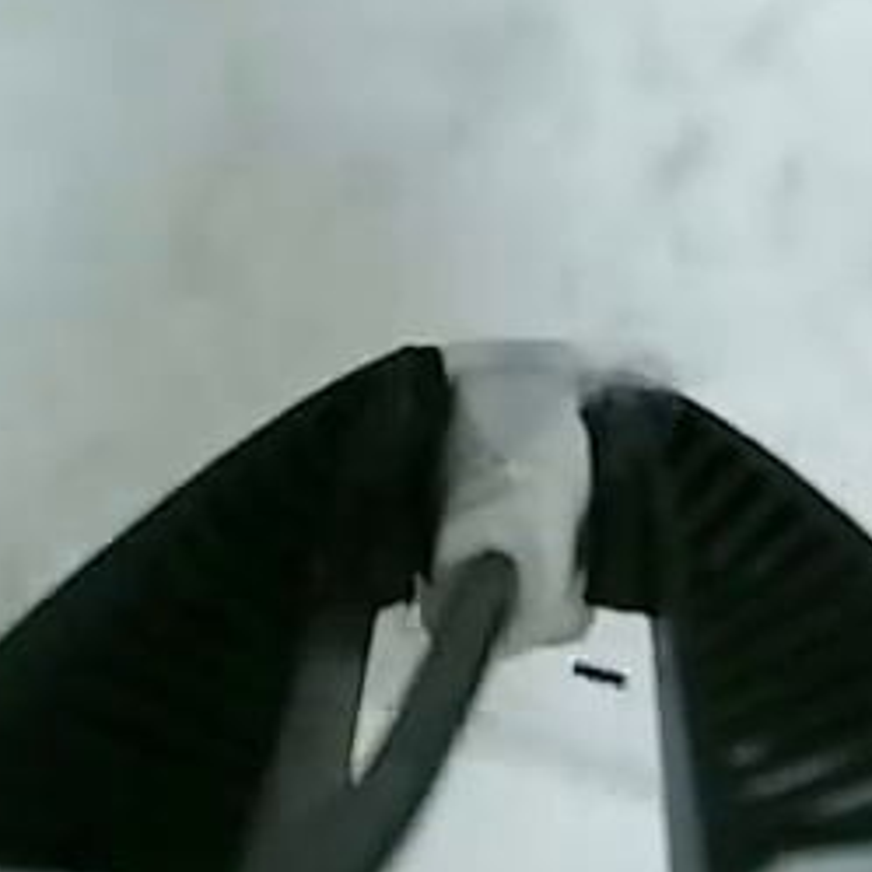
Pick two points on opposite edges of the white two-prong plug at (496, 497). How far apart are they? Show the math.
Real size ≈ 1.1 cm
Edge pixels: (447, 495), (587, 501)
Size in pixels = √((587 − 447)² + (501 − 495)²) = 140 px
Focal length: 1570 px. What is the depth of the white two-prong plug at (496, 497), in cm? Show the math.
Distance = focal length × real size / size in pixels = 1570 × 1.1 / 140 = 12.3 cm
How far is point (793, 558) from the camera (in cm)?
11.0
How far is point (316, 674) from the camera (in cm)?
10.2
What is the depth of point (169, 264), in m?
0.230
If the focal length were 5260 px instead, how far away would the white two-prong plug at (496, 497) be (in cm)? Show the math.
Distance = focal length × real size / size in pixels = 5260 × 1.1 / 140 = 41.3 cm
